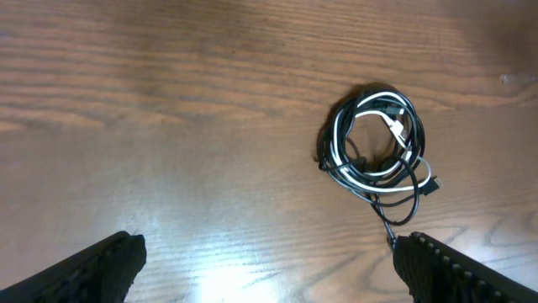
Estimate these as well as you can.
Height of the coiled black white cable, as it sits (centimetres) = 3.9
